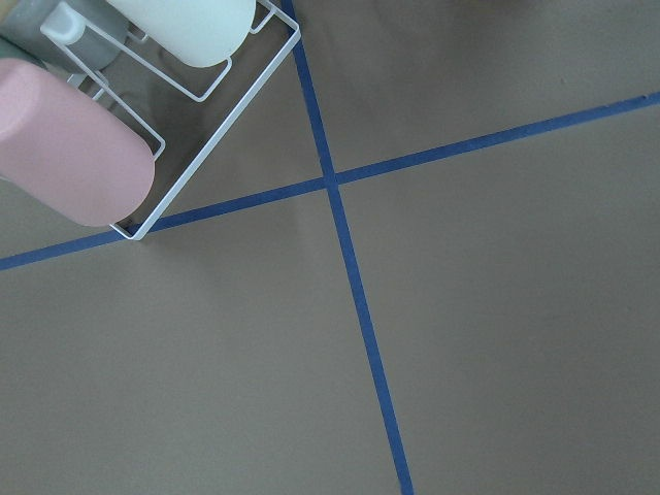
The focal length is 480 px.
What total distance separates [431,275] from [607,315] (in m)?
0.143

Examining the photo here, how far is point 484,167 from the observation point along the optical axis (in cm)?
39.5

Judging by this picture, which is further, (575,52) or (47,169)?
(575,52)

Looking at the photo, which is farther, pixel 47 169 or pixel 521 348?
pixel 521 348

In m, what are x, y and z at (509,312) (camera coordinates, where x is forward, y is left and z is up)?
(0.388, -0.145, -0.051)

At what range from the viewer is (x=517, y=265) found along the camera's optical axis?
0.389 meters

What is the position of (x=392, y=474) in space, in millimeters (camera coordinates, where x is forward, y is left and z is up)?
(386, -50, -181)

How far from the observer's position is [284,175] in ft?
1.323

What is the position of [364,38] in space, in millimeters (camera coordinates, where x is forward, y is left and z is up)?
(406, -29, 179)

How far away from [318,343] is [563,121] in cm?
27.2

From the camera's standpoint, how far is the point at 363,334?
39.3cm

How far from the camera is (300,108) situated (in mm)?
405

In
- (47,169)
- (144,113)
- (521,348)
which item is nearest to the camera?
(47,169)

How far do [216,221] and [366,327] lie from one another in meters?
0.154

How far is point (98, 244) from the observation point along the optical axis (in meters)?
0.408

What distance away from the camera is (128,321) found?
404 mm

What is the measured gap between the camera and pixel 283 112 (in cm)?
40.6

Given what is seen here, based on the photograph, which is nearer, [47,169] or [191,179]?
[47,169]

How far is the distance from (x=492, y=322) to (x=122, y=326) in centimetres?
30.7

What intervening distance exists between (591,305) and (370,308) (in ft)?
0.579

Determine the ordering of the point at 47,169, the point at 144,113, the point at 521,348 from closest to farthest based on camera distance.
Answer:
1. the point at 47,169
2. the point at 521,348
3. the point at 144,113

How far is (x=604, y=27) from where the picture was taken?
1.296 ft

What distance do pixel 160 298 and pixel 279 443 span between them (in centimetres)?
15.6
